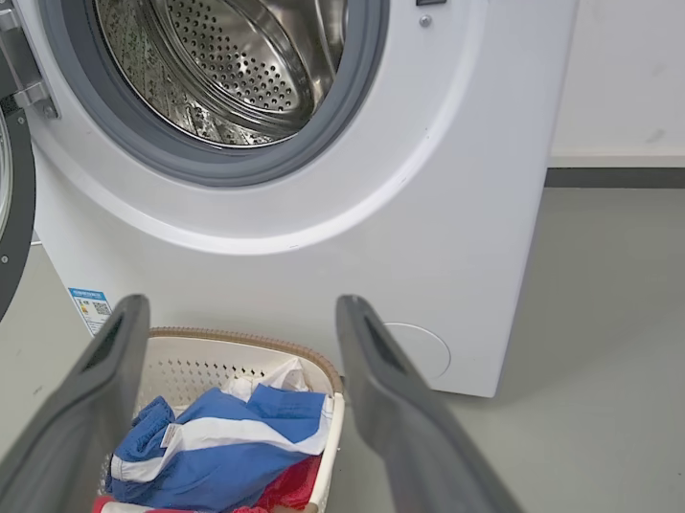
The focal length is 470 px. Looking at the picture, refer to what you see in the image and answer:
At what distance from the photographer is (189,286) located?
1.973 feet

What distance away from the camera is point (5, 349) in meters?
0.759

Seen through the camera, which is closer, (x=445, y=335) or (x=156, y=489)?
(x=156, y=489)

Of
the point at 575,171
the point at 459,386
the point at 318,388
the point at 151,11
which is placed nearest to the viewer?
the point at 318,388

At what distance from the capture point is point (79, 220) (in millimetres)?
569

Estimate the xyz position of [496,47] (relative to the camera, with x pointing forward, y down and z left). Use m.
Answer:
(0.391, -0.155, -0.111)

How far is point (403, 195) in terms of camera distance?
47.6 cm

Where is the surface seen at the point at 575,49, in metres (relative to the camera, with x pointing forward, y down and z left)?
(0.940, -0.360, -0.396)

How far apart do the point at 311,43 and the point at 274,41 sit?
6.2 centimetres

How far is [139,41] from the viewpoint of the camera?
2.472 ft

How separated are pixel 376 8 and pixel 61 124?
0.369 metres

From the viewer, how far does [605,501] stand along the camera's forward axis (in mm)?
555

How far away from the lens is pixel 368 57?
424mm

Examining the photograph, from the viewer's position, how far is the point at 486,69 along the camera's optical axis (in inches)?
15.80

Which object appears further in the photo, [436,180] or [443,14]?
[436,180]

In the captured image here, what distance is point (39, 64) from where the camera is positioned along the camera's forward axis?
18.44 inches

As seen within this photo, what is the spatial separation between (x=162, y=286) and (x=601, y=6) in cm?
85.7

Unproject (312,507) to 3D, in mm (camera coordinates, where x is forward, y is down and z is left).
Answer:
(389, 211, 24)

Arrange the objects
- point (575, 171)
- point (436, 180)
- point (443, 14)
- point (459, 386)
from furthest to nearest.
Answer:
1. point (575, 171)
2. point (459, 386)
3. point (436, 180)
4. point (443, 14)

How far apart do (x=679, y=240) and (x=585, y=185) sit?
20.9cm

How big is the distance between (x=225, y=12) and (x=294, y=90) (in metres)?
0.167

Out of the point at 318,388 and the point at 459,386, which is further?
the point at 459,386

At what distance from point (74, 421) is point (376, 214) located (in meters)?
0.437
